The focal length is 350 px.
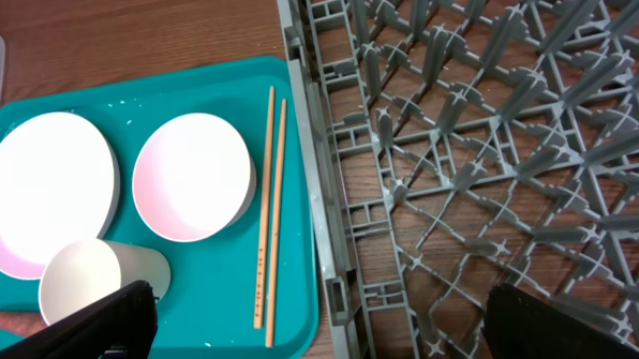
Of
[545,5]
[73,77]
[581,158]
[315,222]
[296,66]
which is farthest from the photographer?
[73,77]

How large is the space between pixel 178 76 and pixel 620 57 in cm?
39.2

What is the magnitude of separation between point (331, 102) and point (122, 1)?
319 mm

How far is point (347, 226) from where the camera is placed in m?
0.309

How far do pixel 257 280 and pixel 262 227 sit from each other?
5.0 cm

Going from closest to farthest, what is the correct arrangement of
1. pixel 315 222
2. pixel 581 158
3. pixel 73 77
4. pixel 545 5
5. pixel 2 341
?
pixel 315 222 → pixel 581 158 → pixel 545 5 → pixel 2 341 → pixel 73 77

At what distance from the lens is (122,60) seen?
42.5 cm

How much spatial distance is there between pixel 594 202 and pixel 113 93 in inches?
19.62

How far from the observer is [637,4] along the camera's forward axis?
26.3cm

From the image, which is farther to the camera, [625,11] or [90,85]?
[90,85]

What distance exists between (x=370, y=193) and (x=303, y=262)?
90 millimetres

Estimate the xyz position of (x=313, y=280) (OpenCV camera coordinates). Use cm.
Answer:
(-0.5, 9.2, 32.0)

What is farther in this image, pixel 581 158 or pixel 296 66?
pixel 581 158

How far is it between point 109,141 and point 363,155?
11.62 inches

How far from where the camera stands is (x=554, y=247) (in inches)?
11.08

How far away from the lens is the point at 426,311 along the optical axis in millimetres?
300

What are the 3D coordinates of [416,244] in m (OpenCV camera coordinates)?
(0.087, 0.058, 0.311)

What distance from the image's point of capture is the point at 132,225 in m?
0.377

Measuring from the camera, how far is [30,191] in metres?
0.406

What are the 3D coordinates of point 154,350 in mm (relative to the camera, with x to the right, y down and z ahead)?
(-164, 171, 347)

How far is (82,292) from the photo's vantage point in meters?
0.290

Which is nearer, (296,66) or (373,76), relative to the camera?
(296,66)

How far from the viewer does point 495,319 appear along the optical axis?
0.091m
